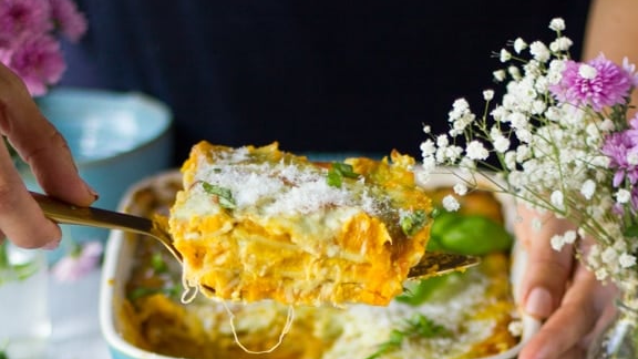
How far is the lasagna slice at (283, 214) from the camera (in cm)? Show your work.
Endpoints: (168, 219), (428, 237)
Real size ≈ 10.6 cm
Apparent size = √((428 - 168)² + (237 - 219)²) = 261 px
Focal length ≈ 1730 px
Depth = focal length × real size / apparent size = 1730 × 10.6 / 261 = 70.3 cm
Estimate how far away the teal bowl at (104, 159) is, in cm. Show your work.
Endpoints: (54, 88), (54, 262)
Real size ≈ 10.8 cm
Apparent size = 262 - 88 = 174 px
Depth = focal length × real size / apparent size = 1730 × 10.8 / 174 = 107.4 cm
